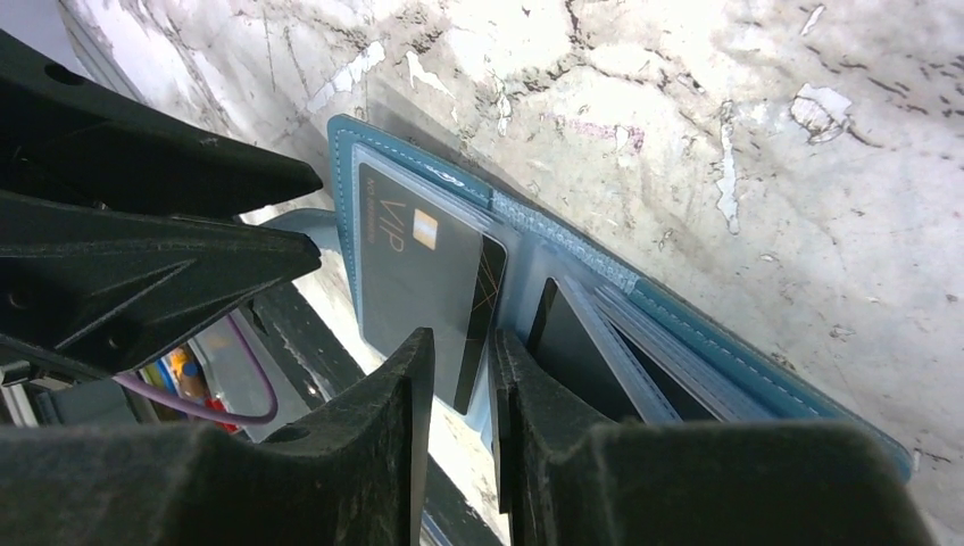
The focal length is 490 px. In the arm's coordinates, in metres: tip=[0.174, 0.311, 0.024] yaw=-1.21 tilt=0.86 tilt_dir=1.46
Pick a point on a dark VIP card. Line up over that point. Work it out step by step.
Dark VIP card: pixel (414, 273)
Where the gripper would land: (471, 331)
Gap right in the picture ~ -0.022 m
Gap up in the picture ~ 0.013 m
Picture right, in the arm's axes = (cos(yaw), sin(yaw)) = (cos(-1.21), sin(-1.21)) = (0.353, -0.936)
Picture up, in the arm's axes = (-sin(yaw), cos(yaw)) = (0.936, 0.353)
Move = gap right * picture right + gap up * picture up = -0.022 * (0.353, -0.936) + 0.013 * (0.936, 0.353) = (0.004, 0.025) m
Goal = tip + move = (0.174, 0.311) + (0.004, 0.025) = (0.178, 0.336) m
Length of the move = sqrt(0.004**2 + 0.025**2) = 0.025 m
Lined up already (within 0.02 m)? 0.025 >= 0.02, so no
